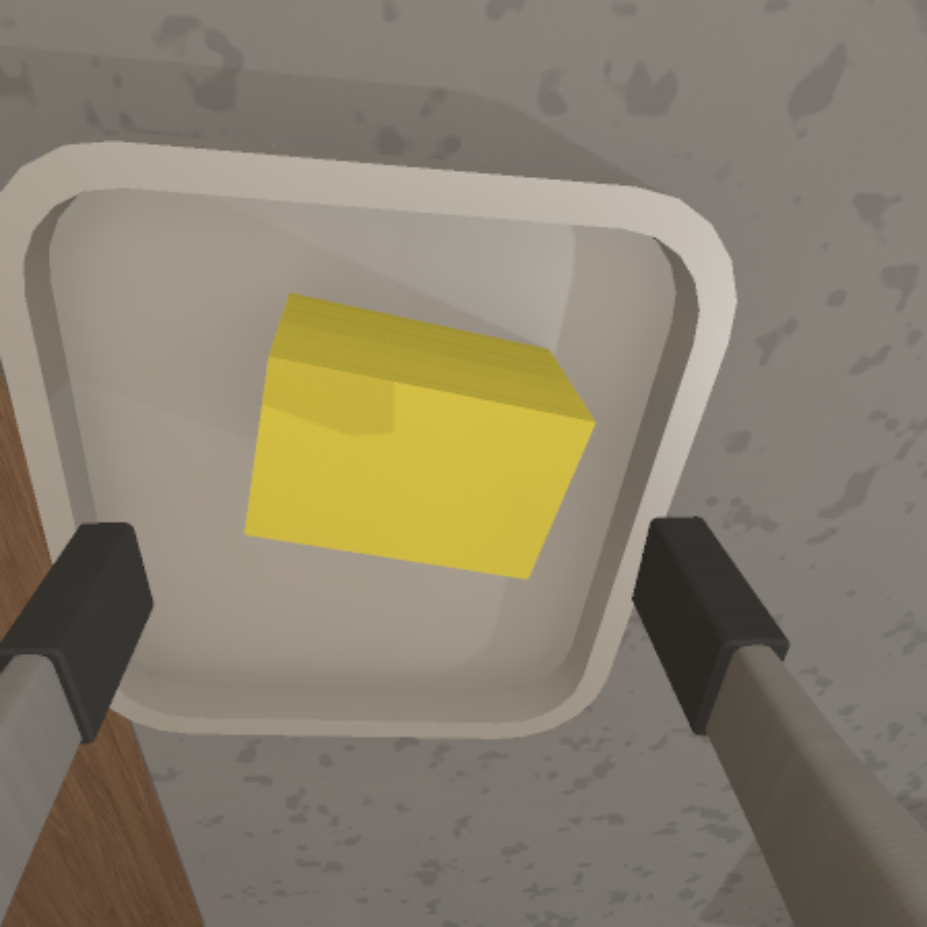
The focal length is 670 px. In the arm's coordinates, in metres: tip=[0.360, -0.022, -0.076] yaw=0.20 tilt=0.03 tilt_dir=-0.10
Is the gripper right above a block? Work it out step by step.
Block: at (411, 440)
Going straight down, the gripper lands at: (389, 493)
Offset right in the picture ≈ 0.004 m
Offset up in the picture ≈ 0.010 m
Picture right, in the arm's axes = (cos(yaw), sin(yaw)) = (cos(0.20), sin(0.20)) = (0.980, 0.199)
Picture up, in the arm's axes = (-sin(yaw), cos(yaw)) = (-0.199, 0.980)
Move = offset right × picture right + offset up × picture up = 0.004 × (0.980, 0.199) + 0.010 × (-0.199, 0.980) = (0.002, 0.011) m
New position = tip + move = (0.360, -0.022) + (0.002, 0.011) = (0.362, -0.011) m
Length of the move = √(0.002² + 0.011²) = 0.011 m
Lined up (within 0.02 m)? 0.011 < 0.02, so yes
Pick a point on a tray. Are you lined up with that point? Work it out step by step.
Tray: at (178, 389)
Going straight down, the gripper lands at: (389, 493)
Offset right in the picture ≈ -0.045 m
Offset up in the picture ≈ 0.006 m
Picture right, in the arm's axes = (cos(yaw), sin(yaw)) = (cos(0.20), sin(0.20)) = (0.980, 0.199)
Picture up, in the arm's axes = (-sin(yaw), cos(yaw)) = (-0.199, 0.980)
Move = offset right × picture right + offset up × picture up = -0.045 × (0.980, 0.199) + 0.006 × (-0.199, 0.980) = (-0.045, -0.003) m
New position = tip + move = (0.360, -0.022) + (-0.045, -0.003) = (0.315, -0.025) m
Length of the move = √((-0.045)² + (-0.003)²) = 0.045 m
Lined up (within 0.02 m)? 0.045 ≥ 0.02, so no
